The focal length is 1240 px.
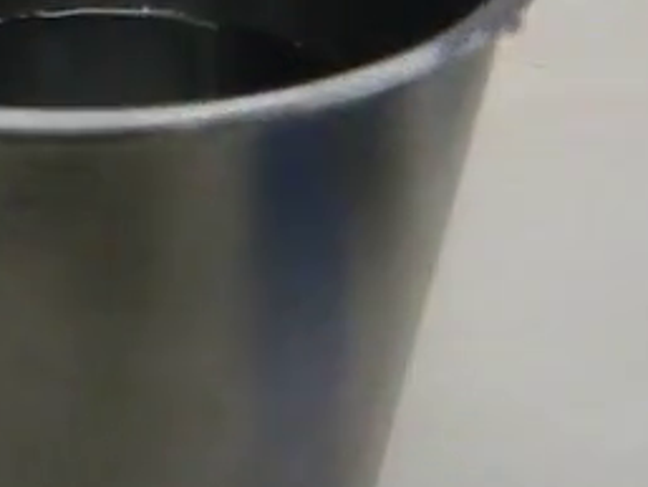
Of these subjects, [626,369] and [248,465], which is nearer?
[248,465]

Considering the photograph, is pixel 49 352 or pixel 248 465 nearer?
pixel 49 352

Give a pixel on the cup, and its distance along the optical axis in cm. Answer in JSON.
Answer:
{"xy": [92, 263], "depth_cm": 9.2}

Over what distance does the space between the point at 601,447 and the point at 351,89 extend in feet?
0.601

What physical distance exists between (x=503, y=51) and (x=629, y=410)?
14.3cm

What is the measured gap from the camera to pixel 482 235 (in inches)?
12.06

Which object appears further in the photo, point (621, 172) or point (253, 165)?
point (621, 172)

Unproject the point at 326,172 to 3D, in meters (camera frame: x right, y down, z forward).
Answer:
(0.000, -0.005, 0.095)

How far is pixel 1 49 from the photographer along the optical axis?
0.162 meters

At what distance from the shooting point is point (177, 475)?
0.114 metres

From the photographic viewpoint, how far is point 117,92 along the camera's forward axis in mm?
165

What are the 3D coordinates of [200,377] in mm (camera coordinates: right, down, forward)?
(-10, 11, 105)

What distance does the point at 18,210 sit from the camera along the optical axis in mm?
87

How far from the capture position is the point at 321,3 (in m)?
0.157

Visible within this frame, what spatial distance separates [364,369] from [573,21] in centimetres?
28.8

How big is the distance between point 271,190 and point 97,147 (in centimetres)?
1.5

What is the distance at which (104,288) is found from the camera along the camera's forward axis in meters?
0.094

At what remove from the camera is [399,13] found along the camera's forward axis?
145mm
